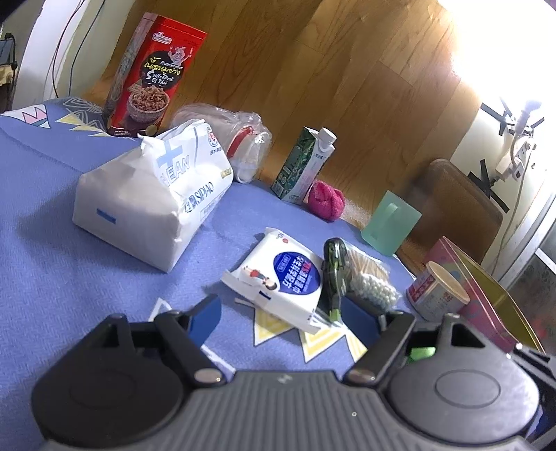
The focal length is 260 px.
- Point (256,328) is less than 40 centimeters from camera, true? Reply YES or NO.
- YES
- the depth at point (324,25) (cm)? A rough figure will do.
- approximately 35 centimeters
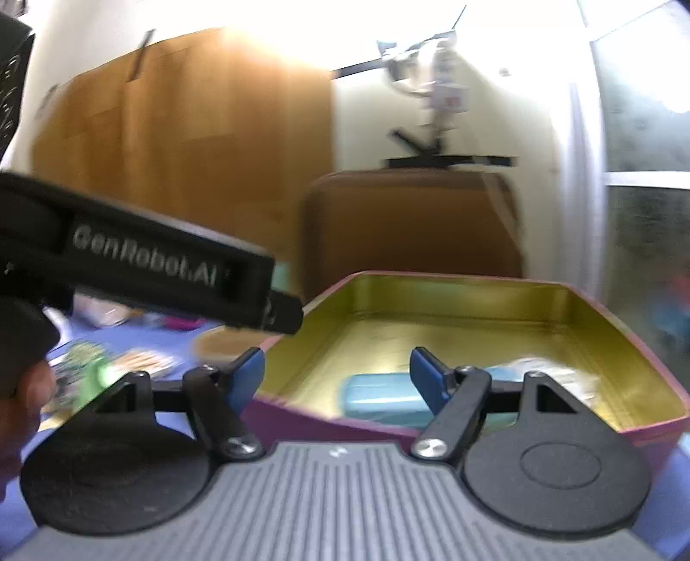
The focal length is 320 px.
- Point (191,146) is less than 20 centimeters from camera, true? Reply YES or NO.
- NO
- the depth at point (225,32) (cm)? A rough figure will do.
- approximately 43 centimeters
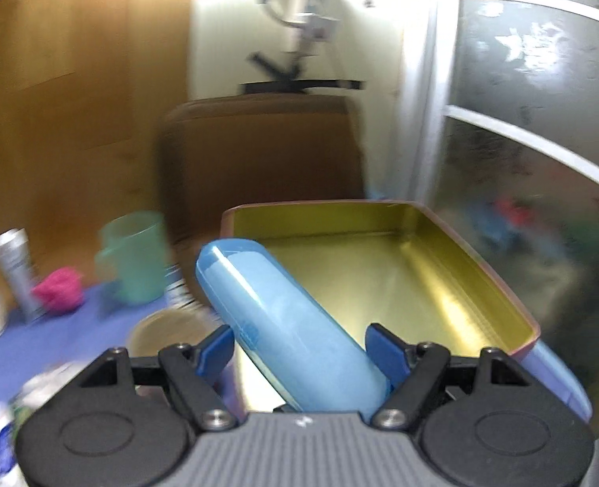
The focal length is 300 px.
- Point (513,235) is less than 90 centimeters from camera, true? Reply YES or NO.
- YES
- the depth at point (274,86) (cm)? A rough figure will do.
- approximately 43 centimeters
